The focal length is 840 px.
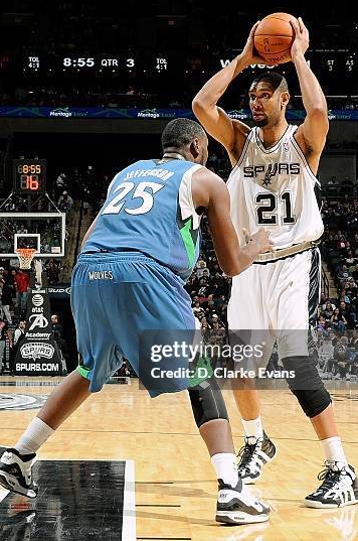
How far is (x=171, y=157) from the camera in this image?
3757 millimetres

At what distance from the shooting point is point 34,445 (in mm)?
3710

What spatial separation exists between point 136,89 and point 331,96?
647 cm

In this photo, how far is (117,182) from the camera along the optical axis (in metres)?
3.72

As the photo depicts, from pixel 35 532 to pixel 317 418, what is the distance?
1563 mm

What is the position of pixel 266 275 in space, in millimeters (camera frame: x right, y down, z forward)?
(462, 26, 4426)

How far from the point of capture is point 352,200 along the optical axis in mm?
26091

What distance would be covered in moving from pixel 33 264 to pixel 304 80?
1447 cm

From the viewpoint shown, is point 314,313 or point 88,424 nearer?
point 314,313

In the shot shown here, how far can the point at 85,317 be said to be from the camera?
3466mm

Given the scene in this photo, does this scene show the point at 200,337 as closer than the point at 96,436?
Yes

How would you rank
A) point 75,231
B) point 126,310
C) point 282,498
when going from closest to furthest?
point 126,310 → point 282,498 → point 75,231

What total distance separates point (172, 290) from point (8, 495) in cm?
140

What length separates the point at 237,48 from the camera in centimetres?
2903

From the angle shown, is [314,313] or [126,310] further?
[314,313]

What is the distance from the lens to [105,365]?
11.5ft

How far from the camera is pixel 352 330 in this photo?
16.5 metres

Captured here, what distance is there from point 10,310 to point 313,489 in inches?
643

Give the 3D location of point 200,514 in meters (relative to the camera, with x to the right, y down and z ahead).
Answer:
(0.10, 1.07, 3.74)

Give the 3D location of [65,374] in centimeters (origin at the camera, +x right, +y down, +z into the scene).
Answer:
(-233, 214, 1748)

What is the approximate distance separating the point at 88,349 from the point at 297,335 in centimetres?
123

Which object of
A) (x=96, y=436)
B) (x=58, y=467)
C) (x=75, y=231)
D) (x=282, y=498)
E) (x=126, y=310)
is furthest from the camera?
(x=75, y=231)

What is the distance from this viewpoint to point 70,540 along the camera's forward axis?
10.2 ft
